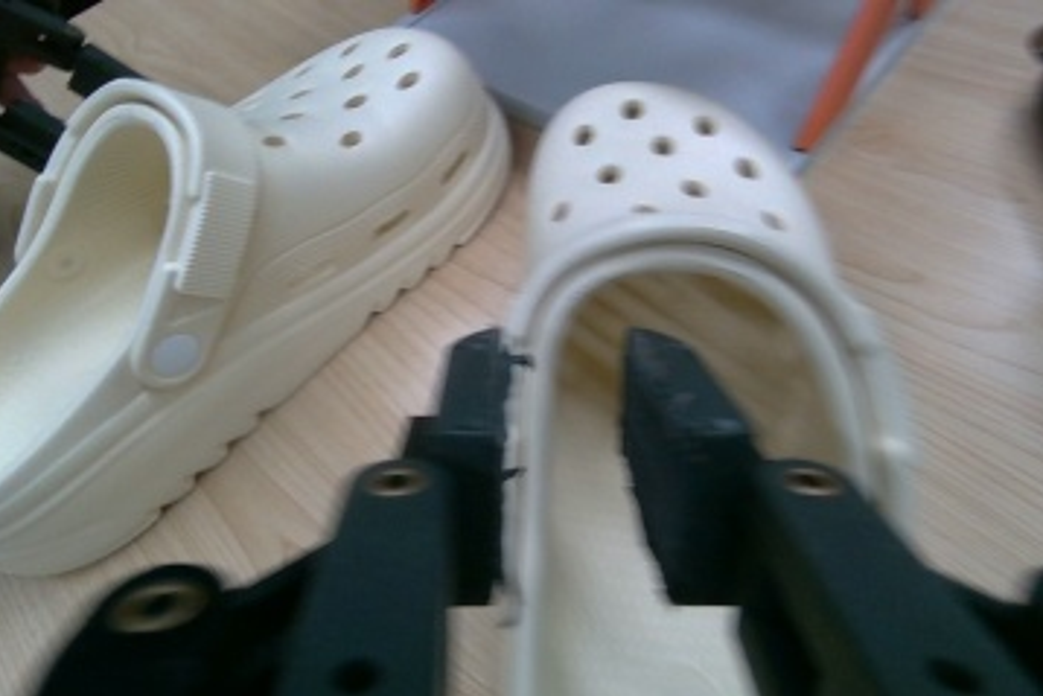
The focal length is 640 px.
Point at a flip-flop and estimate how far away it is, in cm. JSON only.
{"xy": [234, 225], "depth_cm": 19.1}
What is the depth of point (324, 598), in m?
0.05
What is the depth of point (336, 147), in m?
0.22
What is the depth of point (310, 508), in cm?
22.1
